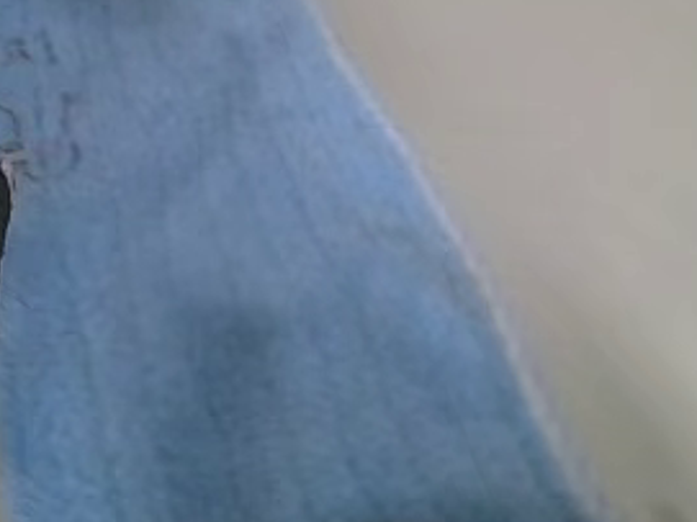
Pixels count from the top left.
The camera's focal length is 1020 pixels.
The point at (412, 495) sits 19.7 cm from the camera.
The towel located at (232, 361) sits 20.5 cm from the camera.
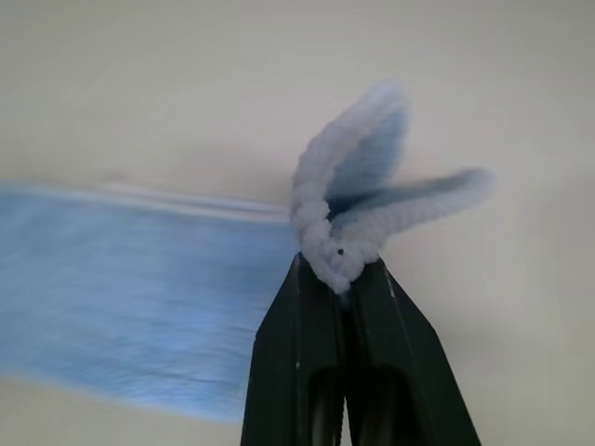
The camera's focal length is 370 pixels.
The point at (300, 280) sits 6.9 cm from the camera.
The point at (425, 347) sits 6.2 cm from the camera.
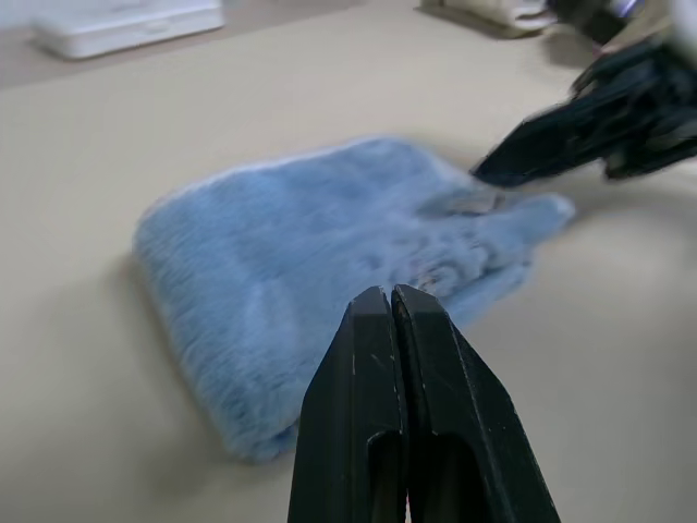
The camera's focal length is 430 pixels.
The point at (400, 175) sits 21.7 cm from the camera.
The point at (415, 186) sits 21.3 cm from the camera.
